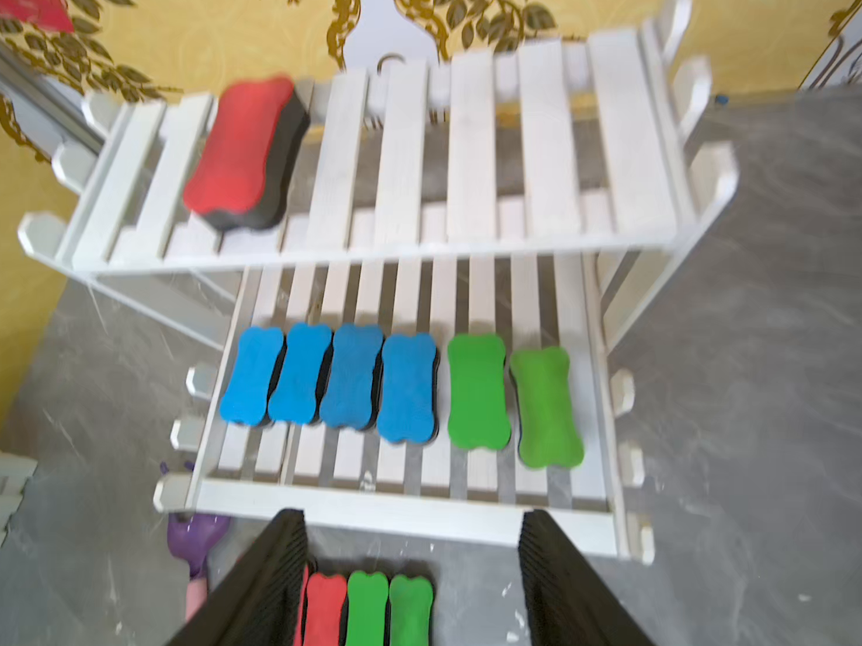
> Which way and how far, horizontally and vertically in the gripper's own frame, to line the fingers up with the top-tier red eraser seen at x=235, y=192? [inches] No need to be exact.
To center the top-tier red eraser seen at x=235, y=192 on the tool axis, the gripper moves 3 inches to the left and 2 inches up.
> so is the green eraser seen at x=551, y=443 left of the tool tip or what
no
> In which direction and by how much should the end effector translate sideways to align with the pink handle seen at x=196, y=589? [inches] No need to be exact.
Measured left/right from the fingertips, the pink handle seen at x=196, y=589 sits 8 inches to the left.
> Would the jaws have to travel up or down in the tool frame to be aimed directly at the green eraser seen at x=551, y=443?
To aim directly at the green eraser seen at x=551, y=443, the end effector must shift, in its own frame, down.
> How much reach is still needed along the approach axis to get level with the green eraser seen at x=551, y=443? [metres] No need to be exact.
Along where the gripper points, the separation between its tips and the green eraser seen at x=551, y=443 is 0.12 metres.
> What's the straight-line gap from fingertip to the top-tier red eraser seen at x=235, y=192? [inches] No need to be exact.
The straight-line distance between the gripper tips and the top-tier red eraser seen at x=235, y=192 is 5 inches.
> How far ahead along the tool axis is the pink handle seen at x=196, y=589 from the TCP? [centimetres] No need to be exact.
Ignoring sideways offset, the pink handle seen at x=196, y=589 is ahead of the fingertips along the gripper's axis by 16 centimetres.
